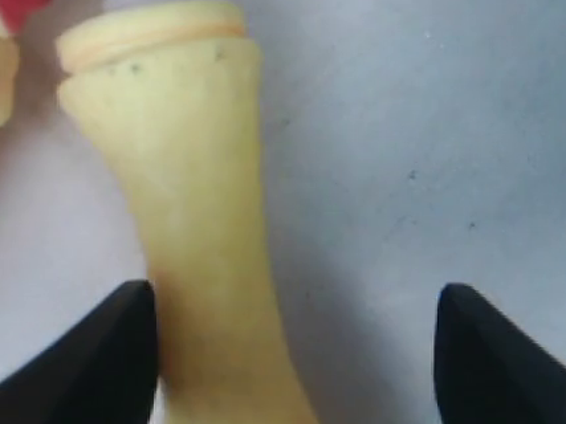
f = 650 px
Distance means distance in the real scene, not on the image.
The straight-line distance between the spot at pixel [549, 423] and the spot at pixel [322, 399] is 3.2 inches.
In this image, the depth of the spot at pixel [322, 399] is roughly 6.0 inches.
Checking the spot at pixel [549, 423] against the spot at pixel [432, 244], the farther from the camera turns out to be the spot at pixel [432, 244].
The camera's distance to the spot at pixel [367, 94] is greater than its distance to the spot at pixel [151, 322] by 1.5 inches.
